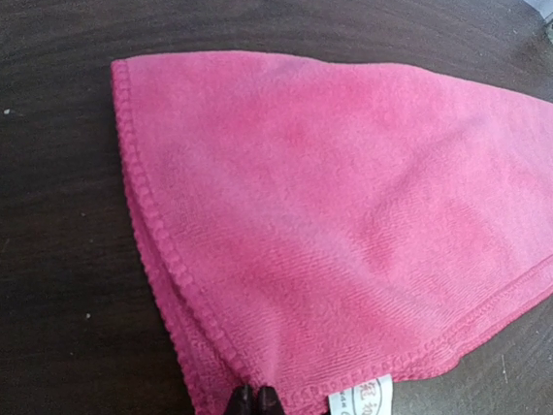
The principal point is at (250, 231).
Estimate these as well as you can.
Using the camera's axis convention (x right, y down, z forward), give the vector in inches that goes from the gripper's fingertips to the small white sewn-in label.
=> (1.5, 0.4, 0.4)
